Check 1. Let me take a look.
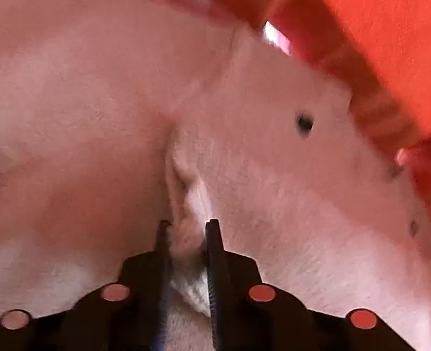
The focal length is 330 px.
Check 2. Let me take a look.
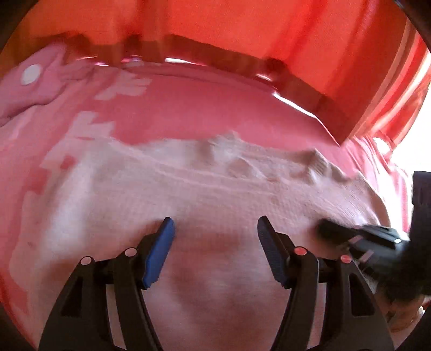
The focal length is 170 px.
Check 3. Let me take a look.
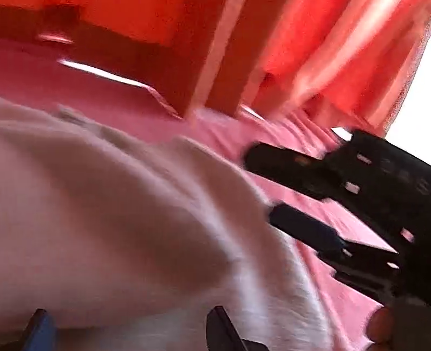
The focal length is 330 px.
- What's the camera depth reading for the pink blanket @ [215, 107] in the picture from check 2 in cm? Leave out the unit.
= 26.0
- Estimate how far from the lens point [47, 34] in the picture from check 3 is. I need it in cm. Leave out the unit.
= 49.4
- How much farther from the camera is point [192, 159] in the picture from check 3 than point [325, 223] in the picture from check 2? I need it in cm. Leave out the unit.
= 14.8
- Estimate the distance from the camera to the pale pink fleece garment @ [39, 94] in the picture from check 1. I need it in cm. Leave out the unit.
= 12.9
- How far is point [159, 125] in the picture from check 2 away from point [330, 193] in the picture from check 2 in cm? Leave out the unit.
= 27.7
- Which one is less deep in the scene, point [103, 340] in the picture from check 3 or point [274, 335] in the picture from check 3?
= point [103, 340] in the picture from check 3
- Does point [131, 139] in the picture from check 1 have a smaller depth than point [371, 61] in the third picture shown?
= yes
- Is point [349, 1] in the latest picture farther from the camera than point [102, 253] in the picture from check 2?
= yes
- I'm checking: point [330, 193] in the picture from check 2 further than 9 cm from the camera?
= yes
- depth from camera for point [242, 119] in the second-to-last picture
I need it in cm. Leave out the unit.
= 26.4
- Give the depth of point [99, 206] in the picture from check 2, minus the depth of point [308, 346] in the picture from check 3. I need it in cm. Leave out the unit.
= -11.0
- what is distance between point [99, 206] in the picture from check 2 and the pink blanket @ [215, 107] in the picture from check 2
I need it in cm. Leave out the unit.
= 22.4
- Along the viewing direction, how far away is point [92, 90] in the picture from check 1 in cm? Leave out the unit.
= 15.0
